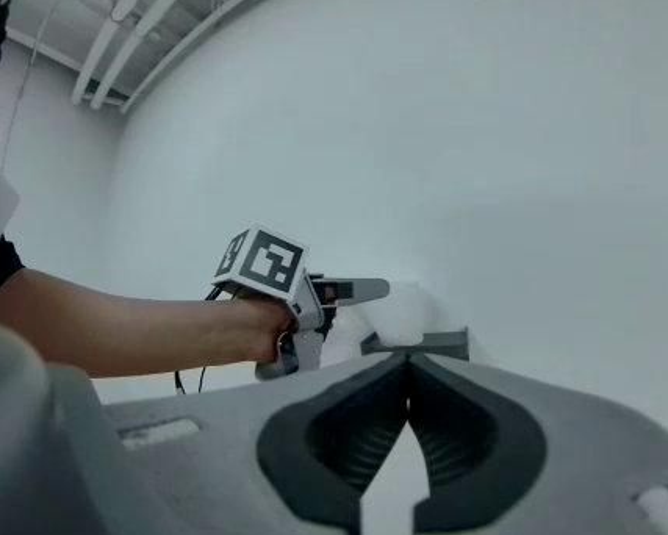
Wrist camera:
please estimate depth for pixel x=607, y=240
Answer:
23.3 centimetres.
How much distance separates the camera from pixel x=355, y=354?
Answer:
48.3 centimetres.
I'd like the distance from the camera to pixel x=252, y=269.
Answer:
24.0 centimetres.
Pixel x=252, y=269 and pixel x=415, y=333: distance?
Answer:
27.1 centimetres.
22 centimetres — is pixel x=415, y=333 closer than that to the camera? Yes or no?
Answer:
No.
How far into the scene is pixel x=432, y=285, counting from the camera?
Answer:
40.3 centimetres.
